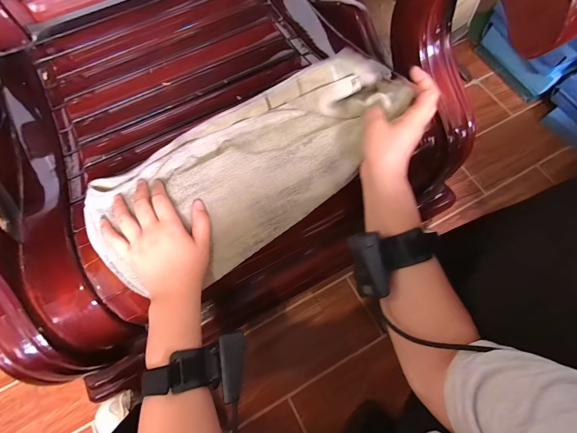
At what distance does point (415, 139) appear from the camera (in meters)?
0.337

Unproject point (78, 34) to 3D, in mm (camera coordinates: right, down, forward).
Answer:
(-398, -345, 568)

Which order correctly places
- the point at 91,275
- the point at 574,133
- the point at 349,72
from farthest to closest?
the point at 574,133 → the point at 349,72 → the point at 91,275

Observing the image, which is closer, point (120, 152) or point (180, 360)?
point (180, 360)

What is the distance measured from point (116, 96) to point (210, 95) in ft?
0.565

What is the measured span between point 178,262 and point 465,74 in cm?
99.5

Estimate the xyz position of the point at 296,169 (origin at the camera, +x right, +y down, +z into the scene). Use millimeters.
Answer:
(10, -60, 377)

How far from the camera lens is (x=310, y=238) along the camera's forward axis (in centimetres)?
82.9

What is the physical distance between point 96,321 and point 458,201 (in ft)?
2.580

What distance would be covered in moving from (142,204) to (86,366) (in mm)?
234

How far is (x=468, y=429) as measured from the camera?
0.242 metres

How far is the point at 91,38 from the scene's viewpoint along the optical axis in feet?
1.911

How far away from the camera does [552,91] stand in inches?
33.48

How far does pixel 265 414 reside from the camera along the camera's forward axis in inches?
23.85

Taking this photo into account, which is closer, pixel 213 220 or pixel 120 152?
pixel 213 220

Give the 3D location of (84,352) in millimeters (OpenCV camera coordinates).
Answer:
(-256, 171, 375)

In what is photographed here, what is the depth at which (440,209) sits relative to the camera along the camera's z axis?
0.647 meters

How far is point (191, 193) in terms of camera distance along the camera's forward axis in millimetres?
363

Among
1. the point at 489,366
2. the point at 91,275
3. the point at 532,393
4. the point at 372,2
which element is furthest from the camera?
the point at 372,2

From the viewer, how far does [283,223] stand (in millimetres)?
387

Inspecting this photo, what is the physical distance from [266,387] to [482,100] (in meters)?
1.058

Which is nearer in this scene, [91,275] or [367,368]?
[91,275]
